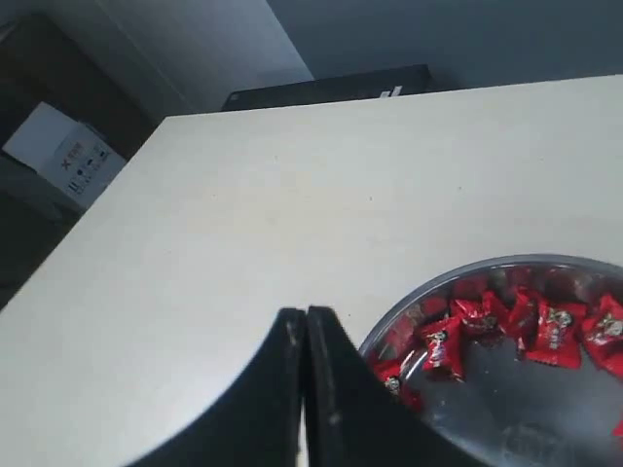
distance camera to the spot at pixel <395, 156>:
51 cm
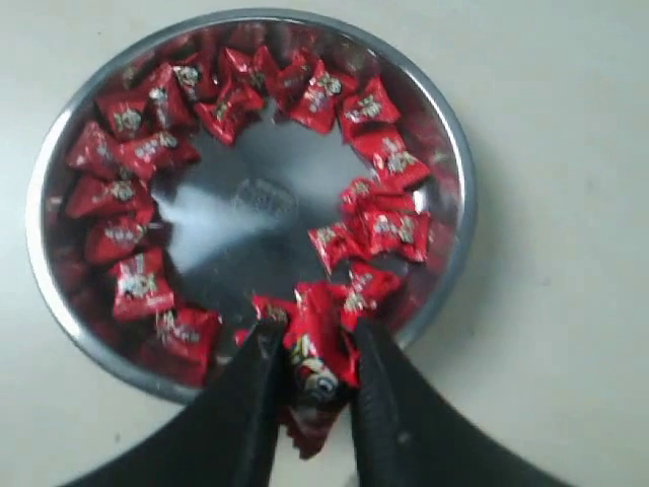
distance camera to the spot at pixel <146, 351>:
25 cm
